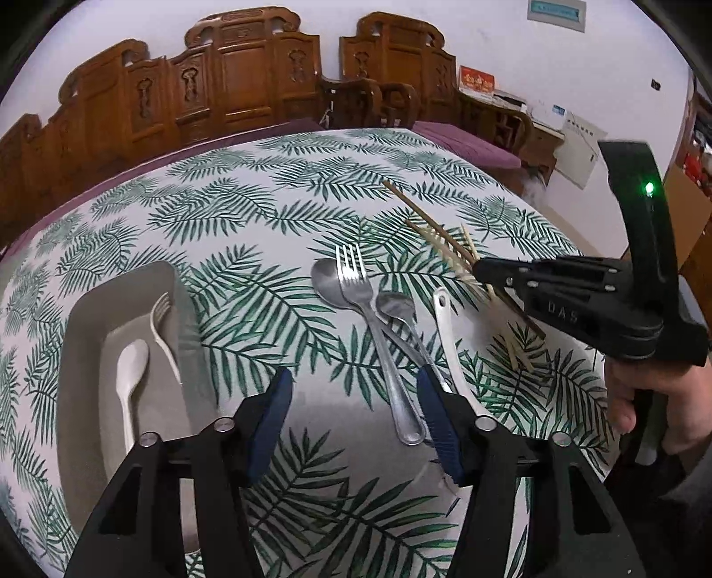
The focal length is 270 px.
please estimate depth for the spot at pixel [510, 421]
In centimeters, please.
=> ~17.1 centimeters
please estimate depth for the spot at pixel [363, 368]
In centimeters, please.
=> ~19.8 centimeters
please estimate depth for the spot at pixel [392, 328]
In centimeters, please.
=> ~22.2 centimeters
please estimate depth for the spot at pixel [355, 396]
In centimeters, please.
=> ~18.3 centimeters
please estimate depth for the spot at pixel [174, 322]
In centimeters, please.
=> ~20.4 centimeters
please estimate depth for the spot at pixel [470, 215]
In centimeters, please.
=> ~35.3 centimeters
